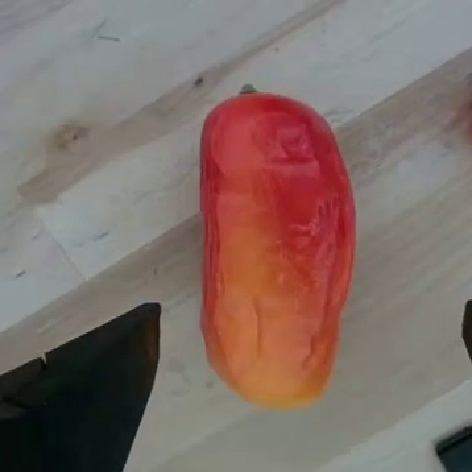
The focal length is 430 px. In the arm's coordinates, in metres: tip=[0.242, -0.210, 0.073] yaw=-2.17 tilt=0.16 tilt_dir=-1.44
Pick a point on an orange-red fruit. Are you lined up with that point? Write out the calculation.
Orange-red fruit: pixel (277, 210)
Where the gripper would land: (290, 275)
Error right in the picture: about -0.004 m
Error up in the picture: about 0.022 m
Picture right, in the arm's axes = (cos(yaw), sin(yaw)) = (cos(-2.17), sin(-2.17)) = (-0.564, -0.826)
Picture up, in the arm's axes = (-sin(yaw), cos(yaw)) = (0.826, -0.564)
Move = error right * picture right + error up * picture up = -0.004 * (-0.564, -0.826) + 0.022 * (0.826, -0.564) = (0.020, -0.009) m
New position = tip + move = (0.242, -0.210) + (0.020, -0.009) = (0.262, -0.219) m
Distance to move = sqrt(0.020^2 + (-0.009)^2) = 0.022 m
Lined up (within 0.02 m)? 0.022 >= 0.02, so no
